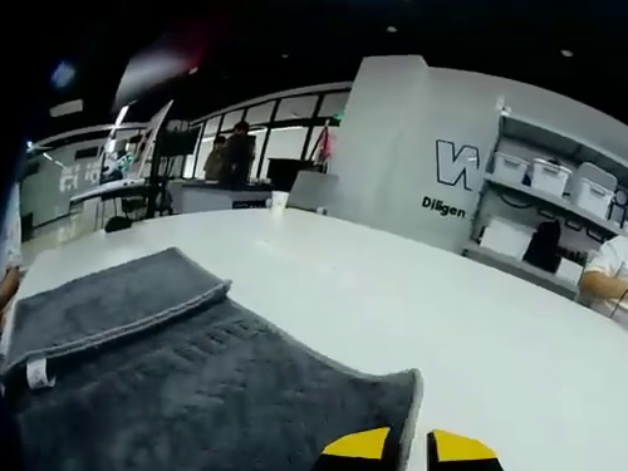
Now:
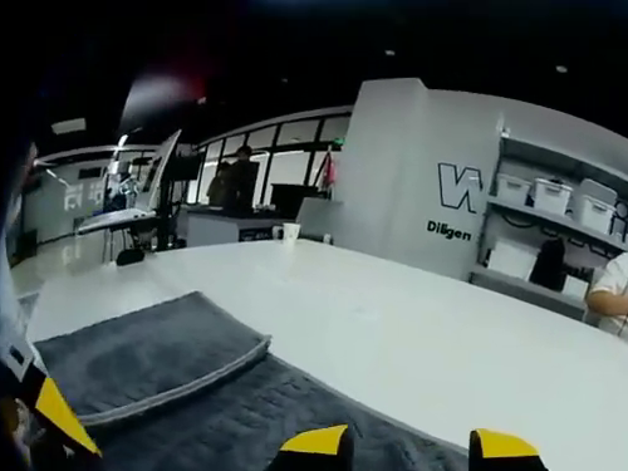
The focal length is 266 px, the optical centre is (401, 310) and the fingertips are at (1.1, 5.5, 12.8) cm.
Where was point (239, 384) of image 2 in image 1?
[191, 324]
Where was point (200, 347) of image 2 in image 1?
[165, 292]
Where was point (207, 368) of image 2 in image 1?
[165, 307]
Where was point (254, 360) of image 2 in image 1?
[210, 301]
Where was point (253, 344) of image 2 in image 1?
[211, 287]
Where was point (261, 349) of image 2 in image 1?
[219, 292]
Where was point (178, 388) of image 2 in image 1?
[133, 324]
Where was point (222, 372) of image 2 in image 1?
[177, 310]
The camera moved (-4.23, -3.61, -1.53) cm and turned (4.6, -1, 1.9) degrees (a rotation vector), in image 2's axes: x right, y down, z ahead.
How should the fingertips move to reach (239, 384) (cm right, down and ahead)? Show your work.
Match in image 1: (191, 324)
Lens distortion: too large to triangulate
Depth ≈ 21.2 cm
Right of the camera ≈ -15.4 cm
Down from the camera ≈ 7.1 cm
From the fingertips = (right, down, depth) − fingertips = (-15.4, 7.1, 21.2) − (1.1, 5.5, 12.8) = (-16.5, 1.6, 8.4) cm
If I closed now, would that point be between the fingertips? no
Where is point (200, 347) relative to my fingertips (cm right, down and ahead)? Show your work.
Match in image 1: (165, 292)
Lens distortion: too large to triangulate
Depth ≈ 23.9 cm
Right of the camera ≈ -23.1 cm
Down from the camera ≈ 4.2 cm
From the fingertips = (right, down, depth) − fingertips = (-23.1, 4.2, 23.9) − (1.1, 5.5, 12.8) = (-24.2, -1.3, 11.1) cm
If I closed now, would that point be between the fingertips? no
